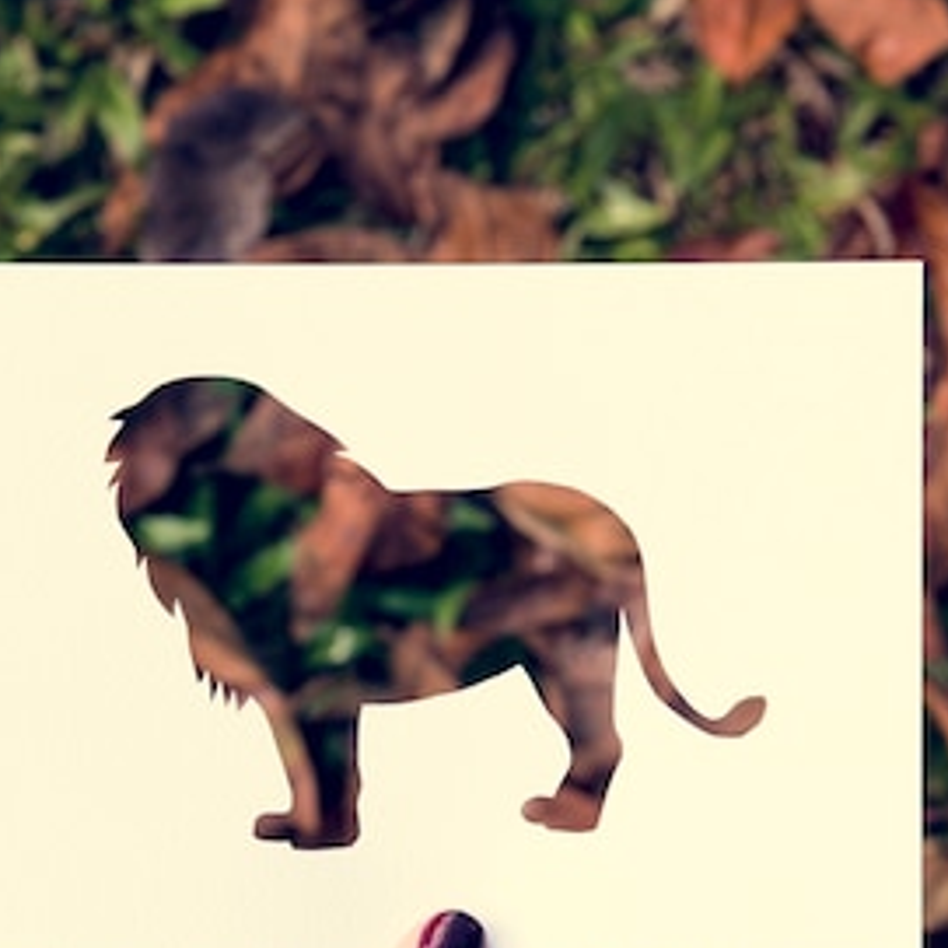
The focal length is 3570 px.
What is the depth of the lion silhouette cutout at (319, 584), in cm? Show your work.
Opposite edges: (122, 415), (763, 708)
Actual size ~ 17.1 cm
Size in pixels = sqrt((763 - 122)**2 + (708 - 415)**2) = 705 px
Depth = focal length * actual size / size in pixels = 3570 * 17.1 / 705 = 86.6 cm
